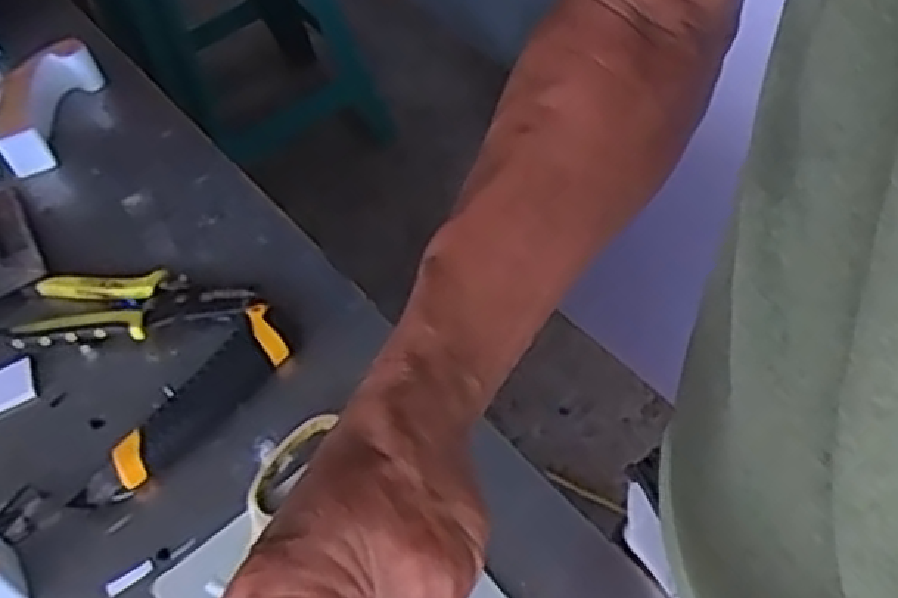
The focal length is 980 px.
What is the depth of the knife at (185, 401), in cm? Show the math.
Opposite edges: (267, 304), (71, 507)
Actual span parallel to the image plane ≈ 17.5 cm
Span in the image = √((267 − 71)² + (507 − 304)²) = 282 px
Depth = focal length × actual span ÷ span in the image = 980 × 17.5 ÷ 282 = 60.8 cm
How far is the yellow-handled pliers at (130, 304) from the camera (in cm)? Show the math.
Opposite edges: (4, 328), (243, 312)
Actual span parallel to the image plane ≈ 16.4 cm
Span in the image = √((243 − 4)² + (328 − 312)²) = 240 px
Depth = focal length × actual span ÷ span in the image = 980 × 16.4 ÷ 240 = 67.0 cm
